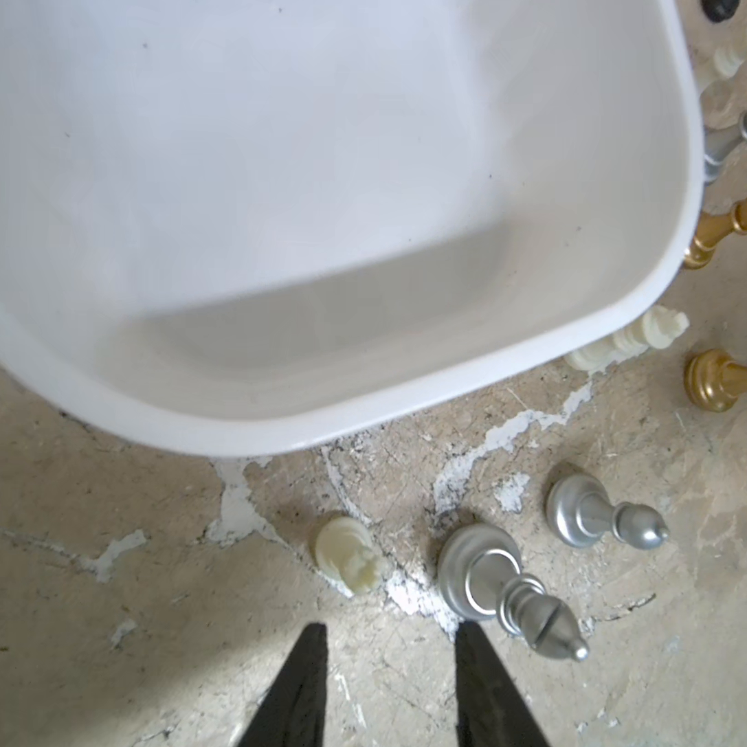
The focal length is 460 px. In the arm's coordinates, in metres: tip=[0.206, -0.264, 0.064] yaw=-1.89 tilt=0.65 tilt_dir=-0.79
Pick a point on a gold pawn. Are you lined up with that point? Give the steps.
Gold pawn: pixel (719, 380)
Going straight down, the gripper lands at: (343, 582)
Error right in the image ~ 0.155 m
Error up in the image ~ 0.064 m
Image right, in the arm's axes = (cos(yaw), sin(yaw)) = (cos(-1.89), sin(-1.89)) = (-0.314, -0.949)
Image up, in the arm's axes = (-sin(yaw), cos(yaw)) = (0.949, -0.314)
Move = error right * image right + error up * image up = 0.155 * (-0.314, -0.949) + 0.064 * (0.949, -0.314) = (0.012, -0.167) m
New position = tip + move = (0.206, -0.264) + (0.012, -0.167) = (0.218, -0.431) m
Distance to move = sqrt(0.012**2 + (-0.167)**2) = 0.167 m
Lined up (within 0.02 m)? 0.167 >= 0.02, so no
